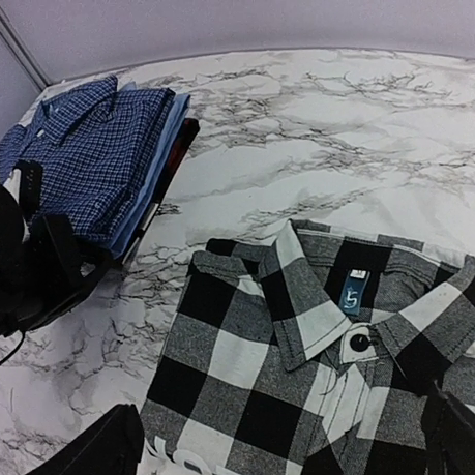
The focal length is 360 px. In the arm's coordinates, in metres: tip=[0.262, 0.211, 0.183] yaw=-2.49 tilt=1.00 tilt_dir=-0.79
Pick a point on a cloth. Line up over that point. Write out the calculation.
Cloth: at (281, 393)
Where the gripper would land: (316, 431)
Offset right in the image ≈ -0.023 m
Offset up in the image ≈ 0.026 m
Image right, in the arm's axes = (cos(yaw), sin(yaw)) = (cos(-2.49), sin(-2.49)) = (-0.795, -0.606)
Image up, in the arm's axes = (-sin(yaw), cos(yaw)) = (0.606, -0.795)
Move = offset right × image right + offset up × image up = -0.023 × (-0.795, -0.606) + 0.026 × (0.606, -0.795) = (0.034, -0.007) m
Goal = tip + move = (0.262, 0.211) + (0.034, -0.007) = (0.296, 0.204) m
Distance to move = √(0.034² + (-0.007)²) = 0.035 m
Lined up before moving (within 0.02 m)? 0.035 ≥ 0.02, so no
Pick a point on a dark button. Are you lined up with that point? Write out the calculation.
Dark button: at (359, 342)
Where the gripper would land: (316, 431)
Offset right in the image ≈ 0.031 m
Offset up in the image ≈ 0.057 m
Image right, in the arm's axes = (cos(yaw), sin(yaw)) = (cos(-2.49), sin(-2.49)) = (-0.795, -0.606)
Image up, in the arm's axes = (-sin(yaw), cos(yaw)) = (0.606, -0.795)
Move = offset right × image right + offset up × image up = 0.031 × (-0.795, -0.606) + 0.057 × (0.606, -0.795) = (0.010, -0.064) m
Goal = tip + move = (0.262, 0.211) + (0.010, -0.064) = (0.272, 0.147) m
Distance to move = √(0.010² + (-0.064)²) = 0.065 m
Lined up (within 0.02 m)? 0.065 ≥ 0.02, so no
